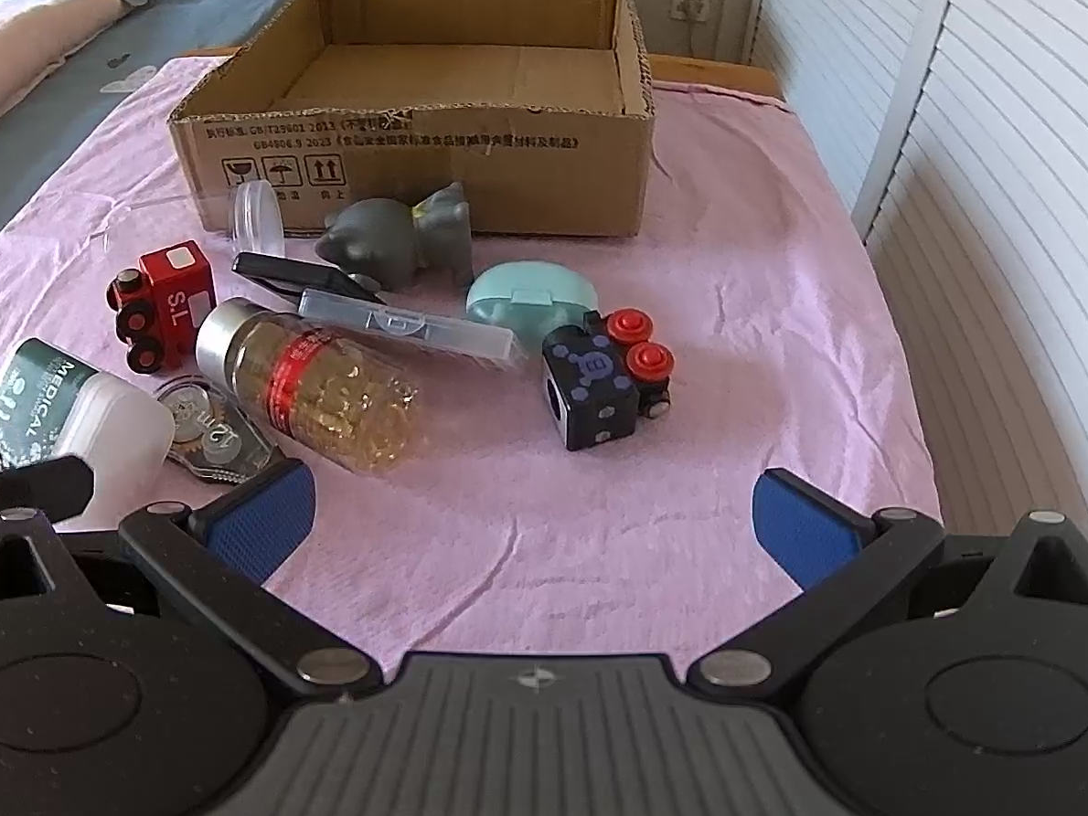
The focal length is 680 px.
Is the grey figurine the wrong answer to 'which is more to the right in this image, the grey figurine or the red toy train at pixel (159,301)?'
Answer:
No.
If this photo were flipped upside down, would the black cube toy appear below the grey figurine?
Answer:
No.
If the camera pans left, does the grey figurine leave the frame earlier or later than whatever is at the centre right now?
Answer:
Later.
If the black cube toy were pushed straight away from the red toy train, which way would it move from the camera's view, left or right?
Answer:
Right.
